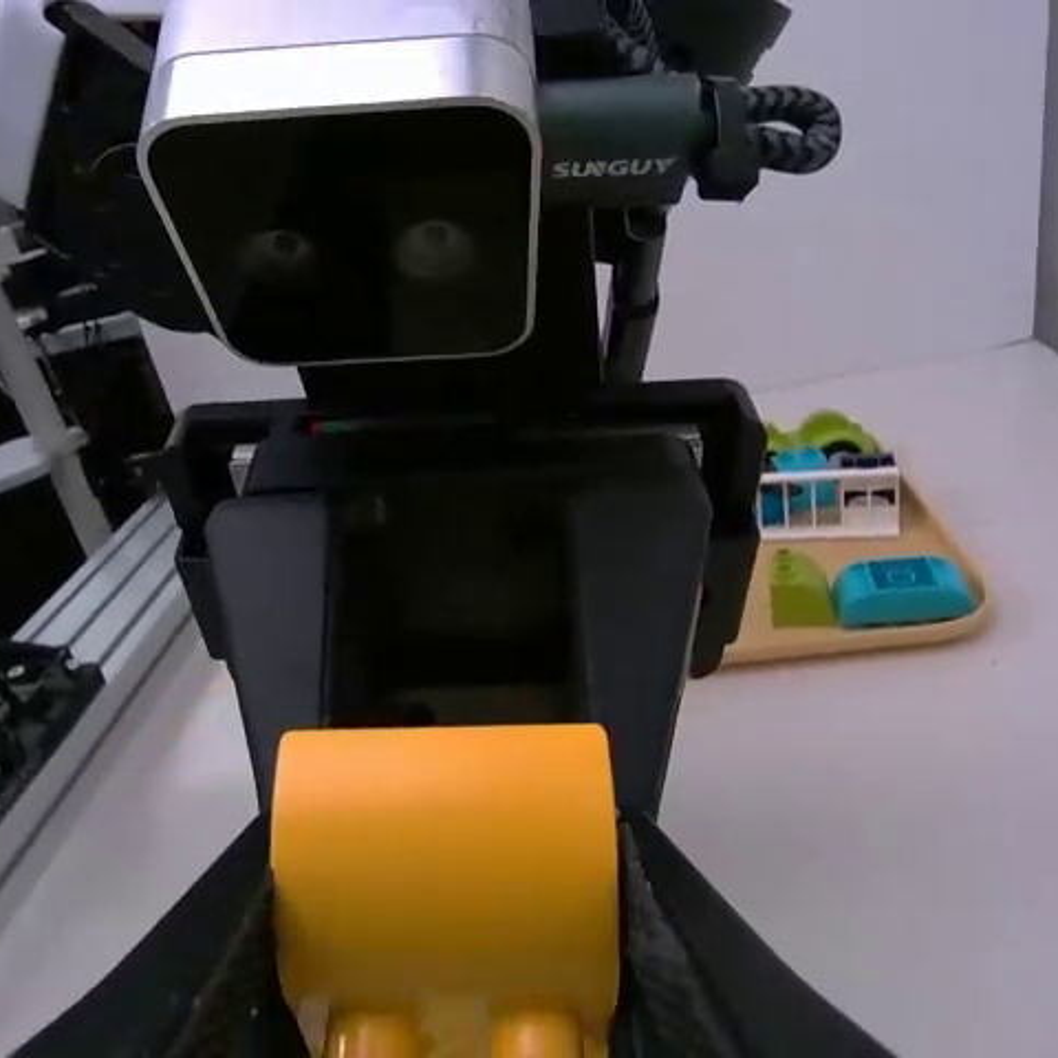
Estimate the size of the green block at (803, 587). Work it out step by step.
Real span ≈ 4.0 cm
Edges: (803, 554), (803, 627)
Span in pixels = 627 − 554 = 73 px
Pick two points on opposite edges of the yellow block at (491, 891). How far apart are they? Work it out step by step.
Real span ≈ 3.1 cm
Edges: (279, 896), (616, 889)
Span in pixels = √((616 − 279)² + (896 − 889)²) = 337 px
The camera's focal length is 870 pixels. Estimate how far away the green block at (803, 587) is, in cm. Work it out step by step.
Depth = focal length × real span ÷ span in pixels = 870 × 4.0 ÷ 73 = 47.7 cm
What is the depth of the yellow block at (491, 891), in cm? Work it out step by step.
Depth = focal length × real span ÷ span in pixels = 870 × 3.1 ÷ 337 = 8.0 cm
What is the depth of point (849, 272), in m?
0.731
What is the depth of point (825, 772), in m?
0.379
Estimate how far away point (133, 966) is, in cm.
6.2
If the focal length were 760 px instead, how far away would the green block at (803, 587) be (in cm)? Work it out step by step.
Depth = focal length × real span ÷ span in pixels = 760 × 4.0 ÷ 73 = 41.6 cm
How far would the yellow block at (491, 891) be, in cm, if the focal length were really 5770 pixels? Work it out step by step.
Depth = focal length × real span ÷ span in pixels = 5770 × 3.1 ÷ 337 = 53.1 cm
